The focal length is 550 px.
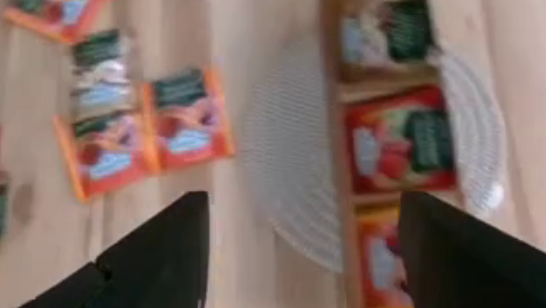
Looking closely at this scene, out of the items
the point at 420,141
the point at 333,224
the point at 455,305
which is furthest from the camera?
the point at 333,224

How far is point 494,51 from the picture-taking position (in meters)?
0.43

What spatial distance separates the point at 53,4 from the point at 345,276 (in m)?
0.33

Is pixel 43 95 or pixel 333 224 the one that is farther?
pixel 43 95

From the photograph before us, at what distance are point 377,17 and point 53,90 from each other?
269 millimetres

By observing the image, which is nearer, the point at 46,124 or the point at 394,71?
the point at 394,71

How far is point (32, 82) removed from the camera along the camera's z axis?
1.483ft

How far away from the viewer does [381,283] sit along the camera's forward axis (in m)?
0.36

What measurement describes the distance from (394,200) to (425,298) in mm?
269

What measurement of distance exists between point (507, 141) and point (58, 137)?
0.35 m

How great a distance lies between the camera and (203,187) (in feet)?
1.40

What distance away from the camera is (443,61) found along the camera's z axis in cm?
42.8

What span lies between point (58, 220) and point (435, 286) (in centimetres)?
38.8

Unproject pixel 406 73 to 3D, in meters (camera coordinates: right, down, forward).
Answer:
(0.091, -0.055, 0.373)

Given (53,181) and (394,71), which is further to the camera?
(53,181)

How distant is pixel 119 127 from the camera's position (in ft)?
1.43

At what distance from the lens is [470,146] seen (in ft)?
1.35

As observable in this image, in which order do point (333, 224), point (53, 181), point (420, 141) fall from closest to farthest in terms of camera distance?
point (420, 141), point (333, 224), point (53, 181)

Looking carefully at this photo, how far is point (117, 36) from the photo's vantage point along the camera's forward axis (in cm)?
45.3

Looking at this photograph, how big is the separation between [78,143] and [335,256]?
21.9 cm

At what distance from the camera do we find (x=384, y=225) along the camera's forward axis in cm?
36.7

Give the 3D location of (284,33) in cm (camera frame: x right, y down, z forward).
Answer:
(1.0, -10.0, 44.7)

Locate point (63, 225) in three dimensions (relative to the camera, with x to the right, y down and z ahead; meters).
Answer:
(-0.162, 0.055, 0.425)
